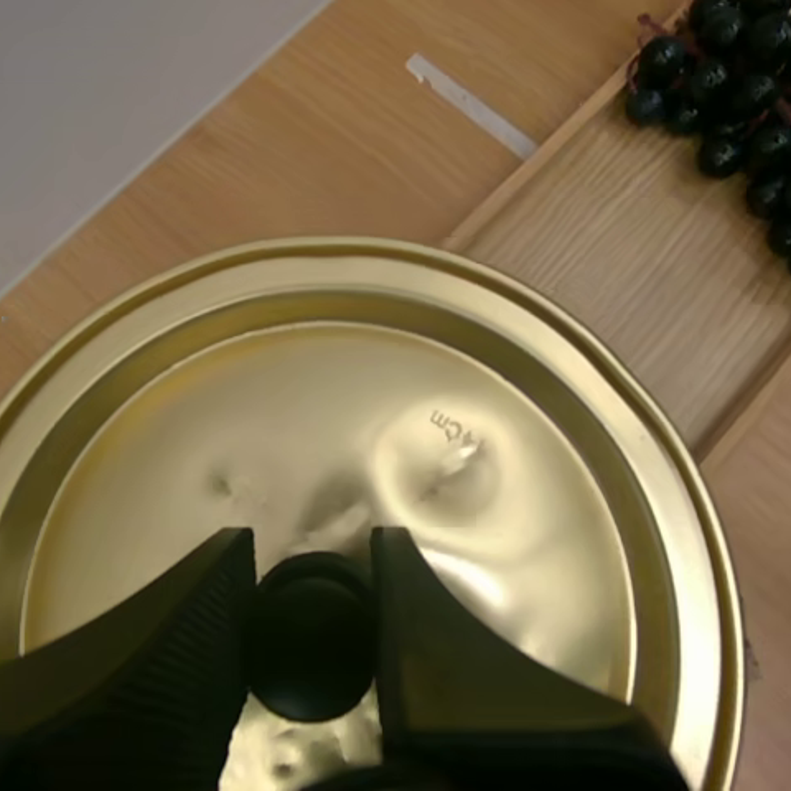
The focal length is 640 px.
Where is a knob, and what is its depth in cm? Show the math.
Position in the image: (312, 643)
Endpoints: (309, 554), (309, 722)
Apparent size = 722 - 554 = 168 px
True size ~ 2.9 cm
Depth = focal length * true size / apparent size = 640 * 2.9 / 168 = 11.0 cm
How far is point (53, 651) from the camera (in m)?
0.076
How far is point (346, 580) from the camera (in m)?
0.119
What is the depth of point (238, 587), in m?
0.112
